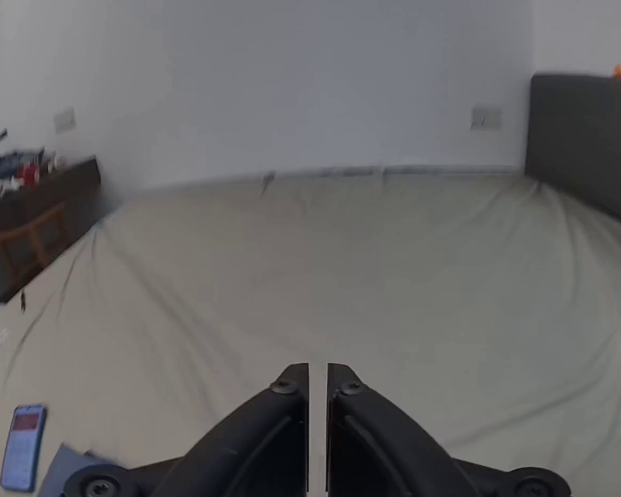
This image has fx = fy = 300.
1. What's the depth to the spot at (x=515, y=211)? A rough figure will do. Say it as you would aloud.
eighty-eight centimetres
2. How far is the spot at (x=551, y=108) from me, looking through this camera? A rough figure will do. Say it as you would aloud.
ninety-six centimetres
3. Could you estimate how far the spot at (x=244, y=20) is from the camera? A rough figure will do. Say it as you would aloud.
one hundred four centimetres
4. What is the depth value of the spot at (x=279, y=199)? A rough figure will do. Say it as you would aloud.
one hundred twelve centimetres
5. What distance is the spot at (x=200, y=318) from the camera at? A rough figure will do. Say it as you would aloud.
fifty-six centimetres
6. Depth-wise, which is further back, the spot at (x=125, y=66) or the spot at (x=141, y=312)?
the spot at (x=125, y=66)
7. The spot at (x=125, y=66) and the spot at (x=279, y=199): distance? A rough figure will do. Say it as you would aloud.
one hundred five centimetres
